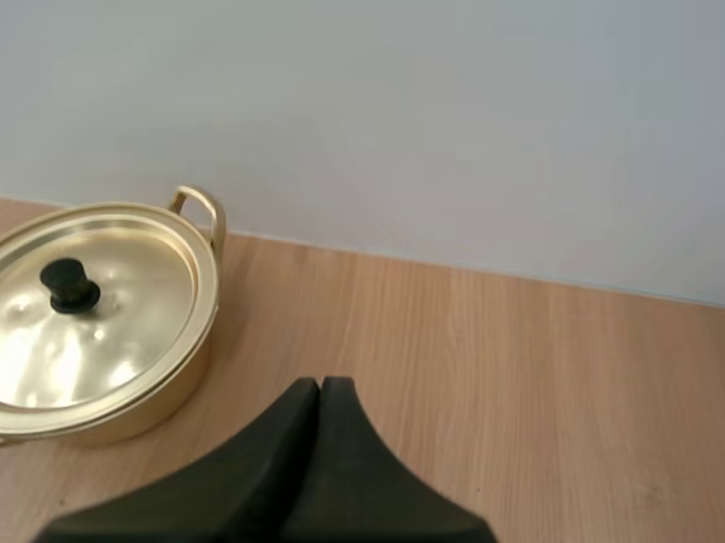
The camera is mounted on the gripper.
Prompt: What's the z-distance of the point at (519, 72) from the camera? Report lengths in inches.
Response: 11.2 in

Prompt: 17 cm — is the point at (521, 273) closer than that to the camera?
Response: no

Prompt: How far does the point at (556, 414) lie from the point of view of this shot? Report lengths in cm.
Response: 34.2 cm

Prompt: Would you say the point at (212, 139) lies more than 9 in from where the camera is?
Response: yes

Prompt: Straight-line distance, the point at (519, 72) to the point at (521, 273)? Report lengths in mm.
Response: 186 mm

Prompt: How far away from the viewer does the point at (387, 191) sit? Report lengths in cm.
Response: 37.6 cm

